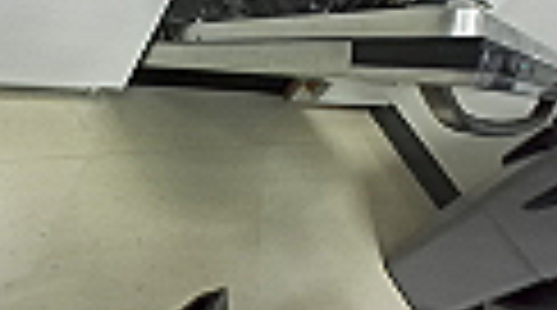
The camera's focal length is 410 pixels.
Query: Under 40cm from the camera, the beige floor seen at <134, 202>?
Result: no
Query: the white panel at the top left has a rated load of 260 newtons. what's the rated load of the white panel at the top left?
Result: 260 newtons
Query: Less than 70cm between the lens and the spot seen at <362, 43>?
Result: yes
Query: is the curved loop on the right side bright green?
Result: no, the curved loop is grey, not green.
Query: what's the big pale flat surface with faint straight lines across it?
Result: the floor
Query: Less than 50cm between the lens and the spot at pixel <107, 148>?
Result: no
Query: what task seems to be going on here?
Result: it's not clear, but the camera seems to be moving near a white appliance or cabinet.
